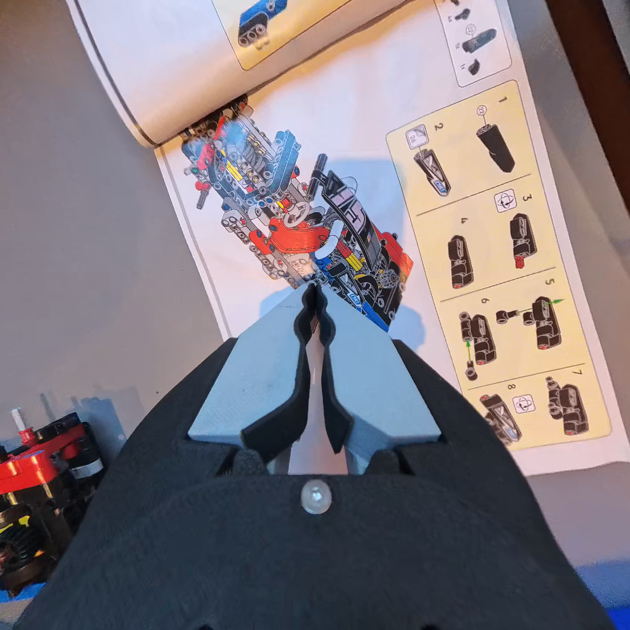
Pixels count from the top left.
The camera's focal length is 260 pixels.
**For this image, is the camera closer to the grey table at (85,238) or not, when compared with the booklet at (374,118)?**
no

**What depth does the camera see the partly built lego model at (37,477) at in centimetres?**
14 cm

**How far away from the viewer does pixel (325,23) sit in centimetres?**
12 cm

**depth from camera for pixel (527,312)
In centimetres, please.**
14 cm

